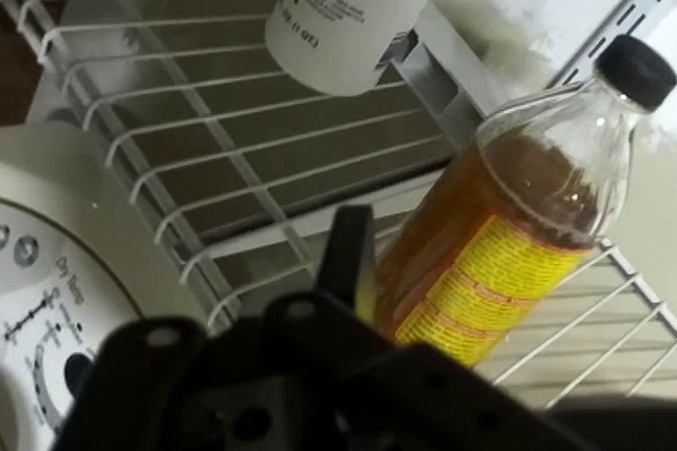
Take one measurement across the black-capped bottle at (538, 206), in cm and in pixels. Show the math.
Actual span ≈ 6.4 cm
Endpoints: (465, 150), (592, 248)
Span in the image = √((592 - 465)² + (248 - 150)²) = 160 px
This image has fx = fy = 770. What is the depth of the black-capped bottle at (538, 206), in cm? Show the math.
Depth = focal length · actual span / span in the image = 770 · 6.4 / 160 = 30.8 cm
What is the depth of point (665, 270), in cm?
56.3
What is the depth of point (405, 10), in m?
0.448
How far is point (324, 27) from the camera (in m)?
0.449
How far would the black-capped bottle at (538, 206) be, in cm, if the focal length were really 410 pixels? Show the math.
Depth = focal length · actual span / span in the image = 410 · 6.4 / 160 = 16.4 cm
